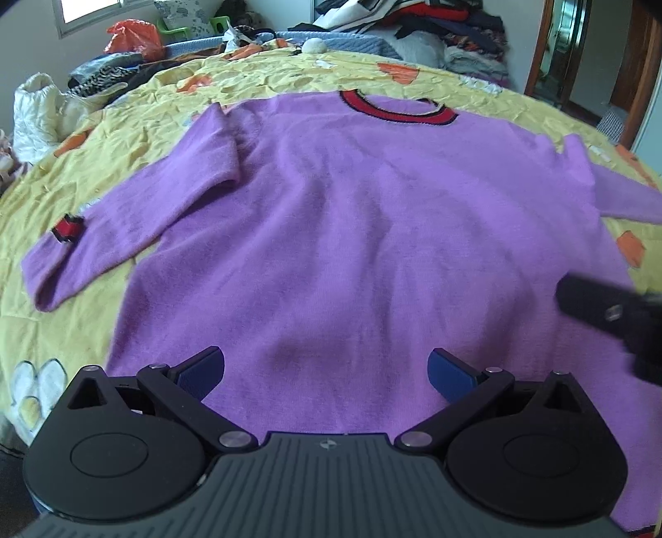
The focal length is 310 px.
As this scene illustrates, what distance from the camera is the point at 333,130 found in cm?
33.2

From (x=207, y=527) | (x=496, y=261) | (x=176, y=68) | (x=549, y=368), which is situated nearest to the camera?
(x=207, y=527)

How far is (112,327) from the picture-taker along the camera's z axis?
7.55 inches

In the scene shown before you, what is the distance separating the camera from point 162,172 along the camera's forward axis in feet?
0.979

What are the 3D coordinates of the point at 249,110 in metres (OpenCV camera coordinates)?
(-0.106, -0.225, 0.363)

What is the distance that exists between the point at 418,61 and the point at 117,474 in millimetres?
2038

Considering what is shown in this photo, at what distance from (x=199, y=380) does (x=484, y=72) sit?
86.04 inches

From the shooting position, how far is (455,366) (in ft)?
0.361

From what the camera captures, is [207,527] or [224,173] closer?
[207,527]

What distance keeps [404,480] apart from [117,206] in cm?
34.4

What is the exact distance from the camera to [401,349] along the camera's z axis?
18.0 cm

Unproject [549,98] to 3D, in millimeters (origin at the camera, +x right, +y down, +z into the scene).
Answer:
(2598, -2106, 2456)

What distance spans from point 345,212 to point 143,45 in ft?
4.817

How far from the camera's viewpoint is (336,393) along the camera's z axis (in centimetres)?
16.5

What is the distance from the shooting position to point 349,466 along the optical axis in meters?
0.052

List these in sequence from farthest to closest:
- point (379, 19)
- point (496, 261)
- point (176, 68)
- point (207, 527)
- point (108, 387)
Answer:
point (379, 19), point (176, 68), point (496, 261), point (108, 387), point (207, 527)

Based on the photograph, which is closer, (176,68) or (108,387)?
(108,387)

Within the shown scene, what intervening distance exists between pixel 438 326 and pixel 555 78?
13.748ft

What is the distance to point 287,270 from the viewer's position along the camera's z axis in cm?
21.5

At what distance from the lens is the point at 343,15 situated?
4.440ft

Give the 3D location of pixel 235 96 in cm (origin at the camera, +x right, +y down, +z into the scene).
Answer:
(-15.0, -29.2, 42.0)

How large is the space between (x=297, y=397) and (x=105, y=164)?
1.331 feet

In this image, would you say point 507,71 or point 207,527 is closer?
point 207,527
